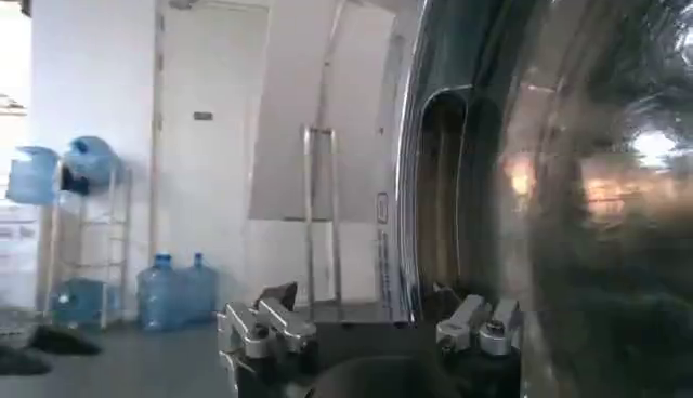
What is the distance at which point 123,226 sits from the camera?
2003 mm

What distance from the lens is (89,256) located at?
1857 mm

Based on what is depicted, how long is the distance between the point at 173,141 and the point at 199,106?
0.875 feet

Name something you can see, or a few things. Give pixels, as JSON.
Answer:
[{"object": "dryer door", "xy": [563, 194]}]

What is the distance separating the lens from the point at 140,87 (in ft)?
6.973

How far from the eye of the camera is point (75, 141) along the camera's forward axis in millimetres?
1821

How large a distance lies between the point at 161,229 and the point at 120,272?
0.304 m

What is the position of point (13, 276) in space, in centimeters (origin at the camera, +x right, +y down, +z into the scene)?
(-154.5, 32.2, 162.8)

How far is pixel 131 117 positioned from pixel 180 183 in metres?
0.476

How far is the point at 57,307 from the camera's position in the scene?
1.645m

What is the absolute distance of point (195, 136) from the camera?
7.163 ft

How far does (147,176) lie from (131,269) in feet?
1.760

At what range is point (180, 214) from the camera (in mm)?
2114

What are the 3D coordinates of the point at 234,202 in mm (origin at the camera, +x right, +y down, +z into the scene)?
(-718, -20, 2214)

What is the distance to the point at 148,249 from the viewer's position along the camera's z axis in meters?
2.040
